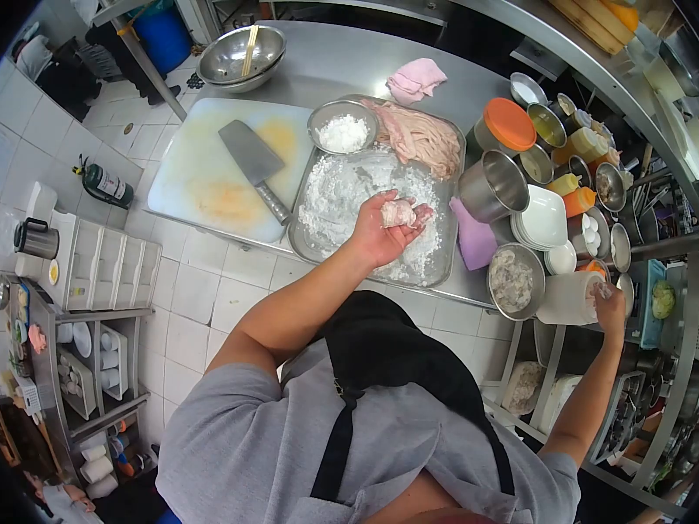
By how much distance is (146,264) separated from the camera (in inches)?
51.29

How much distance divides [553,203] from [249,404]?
72.4cm

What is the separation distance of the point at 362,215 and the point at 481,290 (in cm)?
37.1

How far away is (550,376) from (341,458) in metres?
1.166

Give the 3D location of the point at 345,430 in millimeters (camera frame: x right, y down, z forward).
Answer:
(-5, 140, 192)

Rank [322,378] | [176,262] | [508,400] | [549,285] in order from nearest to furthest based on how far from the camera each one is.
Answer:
[322,378]
[549,285]
[508,400]
[176,262]

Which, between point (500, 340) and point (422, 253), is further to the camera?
point (500, 340)

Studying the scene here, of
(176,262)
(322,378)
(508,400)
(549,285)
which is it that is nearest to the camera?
(322,378)

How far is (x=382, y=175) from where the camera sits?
59.0 centimetres

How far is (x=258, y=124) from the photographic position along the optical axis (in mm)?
566

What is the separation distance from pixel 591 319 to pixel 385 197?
1.763 ft

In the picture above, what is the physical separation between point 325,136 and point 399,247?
335mm

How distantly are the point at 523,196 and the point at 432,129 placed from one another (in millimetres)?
279

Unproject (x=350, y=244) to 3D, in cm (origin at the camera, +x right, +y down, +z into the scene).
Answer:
(0.2, -2.6, 40.4)

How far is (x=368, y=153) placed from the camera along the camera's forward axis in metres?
0.599

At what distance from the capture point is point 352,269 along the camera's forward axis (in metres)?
0.396

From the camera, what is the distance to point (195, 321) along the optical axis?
1.361 meters

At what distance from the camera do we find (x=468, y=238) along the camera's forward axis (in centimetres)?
57.1

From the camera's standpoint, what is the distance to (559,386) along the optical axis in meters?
0.796

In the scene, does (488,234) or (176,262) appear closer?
(488,234)

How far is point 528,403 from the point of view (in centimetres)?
117.8

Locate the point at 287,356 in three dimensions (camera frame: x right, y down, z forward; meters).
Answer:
(-0.092, 0.138, 0.371)

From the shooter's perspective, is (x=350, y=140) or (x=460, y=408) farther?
(x=350, y=140)
